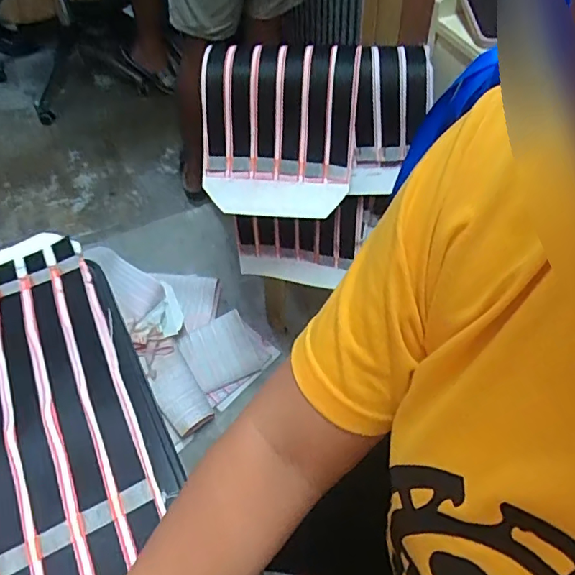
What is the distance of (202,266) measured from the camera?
1.51 metres

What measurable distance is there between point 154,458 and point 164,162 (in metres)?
1.52

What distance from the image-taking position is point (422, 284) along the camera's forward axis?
0.895ft

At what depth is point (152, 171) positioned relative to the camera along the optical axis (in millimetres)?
1826

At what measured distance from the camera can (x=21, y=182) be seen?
184.6cm

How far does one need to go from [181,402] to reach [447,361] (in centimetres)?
96.7

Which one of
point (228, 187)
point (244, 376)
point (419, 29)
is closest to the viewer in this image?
point (228, 187)

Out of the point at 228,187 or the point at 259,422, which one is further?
the point at 228,187

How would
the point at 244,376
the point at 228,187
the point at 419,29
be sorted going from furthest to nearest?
the point at 419,29
the point at 244,376
the point at 228,187

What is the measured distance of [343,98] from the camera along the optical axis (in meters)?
0.71

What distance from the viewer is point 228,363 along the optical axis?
1255 mm

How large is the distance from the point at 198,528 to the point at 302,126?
54.9 cm

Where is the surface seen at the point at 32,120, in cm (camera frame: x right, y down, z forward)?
(-101.8, -66.7, 208.3)

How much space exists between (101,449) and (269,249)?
48.7 cm

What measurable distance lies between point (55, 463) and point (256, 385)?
819 millimetres

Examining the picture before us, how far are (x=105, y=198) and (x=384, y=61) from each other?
124.4cm

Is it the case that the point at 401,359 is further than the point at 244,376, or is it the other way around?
the point at 244,376

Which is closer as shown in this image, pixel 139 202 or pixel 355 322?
pixel 355 322

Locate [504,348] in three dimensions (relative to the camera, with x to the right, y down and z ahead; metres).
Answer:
(0.102, 0.029, 0.246)

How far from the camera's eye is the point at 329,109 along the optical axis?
2.360 ft

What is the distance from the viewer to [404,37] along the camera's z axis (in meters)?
1.64

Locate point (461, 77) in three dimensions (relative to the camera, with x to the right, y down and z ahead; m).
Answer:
(0.215, -0.259, 0.644)

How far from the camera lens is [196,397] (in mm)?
1179
